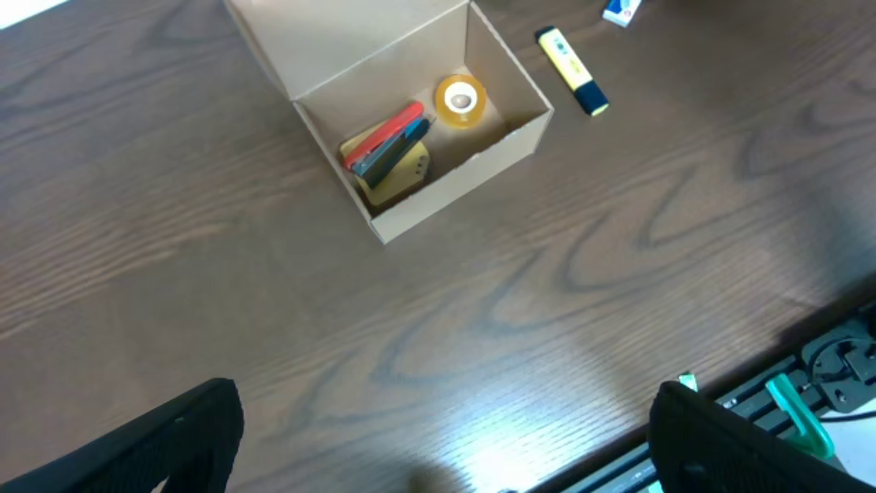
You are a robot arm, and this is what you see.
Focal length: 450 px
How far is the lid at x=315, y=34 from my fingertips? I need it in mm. about 413 mm
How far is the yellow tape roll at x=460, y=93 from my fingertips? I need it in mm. about 440 mm
